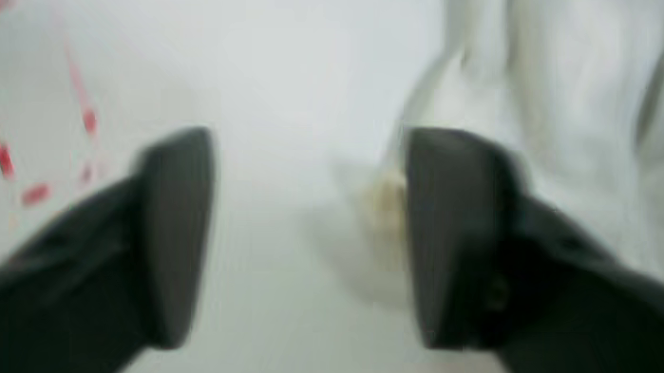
**Question:** As seen in the photo, which lies farther from the camera: the spot at column 64, row 27 or the fabric seen at column 654, row 36? Use a full sentence.
**Answer:** Of the spot at column 64, row 27 and the fabric seen at column 654, row 36, the more distant from the viewpoint is the spot at column 64, row 27.

**Question:** Compare the depth of the spot at column 309, row 188 and the spot at column 7, row 88. Which is farther? Use a full sentence.
**Answer:** Of the spot at column 309, row 188 and the spot at column 7, row 88, the camera is farther from the spot at column 7, row 88.

**Question:** i need the depth for the spot at column 160, row 39
Give it in mm. Use a full sentence.
**Answer:** Along the camera's viewing axis, the spot at column 160, row 39 is 335 millimetres out.

**Question:** Which one's nearer, the spot at column 236, row 117 or the spot at column 523, row 65? Use a full sentence.
**Answer:** Of the spot at column 236, row 117 and the spot at column 523, row 65, the shallower in depth is the spot at column 523, row 65.

